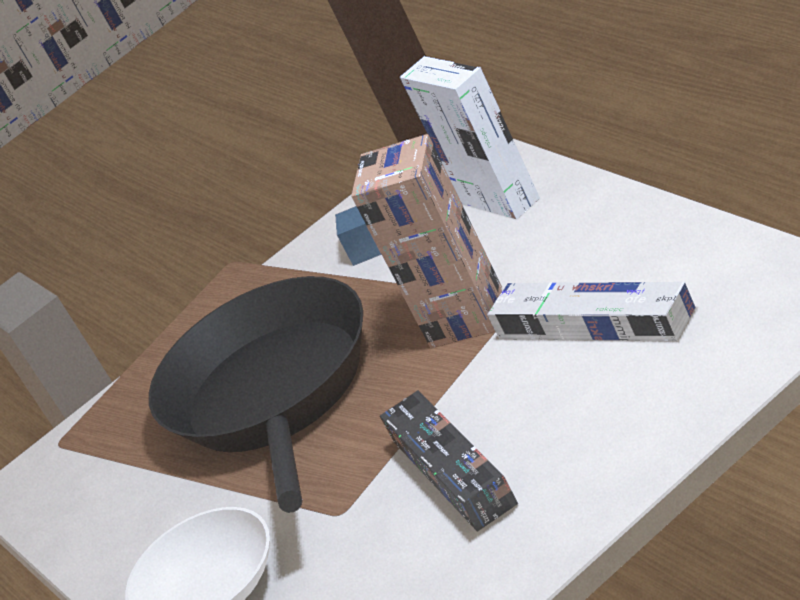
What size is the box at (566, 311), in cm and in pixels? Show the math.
True span ~ 20.1 cm
Edges: (489, 311), (692, 311)
Apparent span = 692 - 489 = 203 px
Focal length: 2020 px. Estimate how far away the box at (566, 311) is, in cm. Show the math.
Depth = focal length * true span / apparent span = 2020 * 20.1 / 203 = 200.0 cm
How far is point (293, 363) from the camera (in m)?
2.072
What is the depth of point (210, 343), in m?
2.130
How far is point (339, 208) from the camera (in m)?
2.291
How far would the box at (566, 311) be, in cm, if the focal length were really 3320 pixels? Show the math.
Depth = focal length * true span / apparent span = 3320 * 20.1 / 203 = 328.7 cm
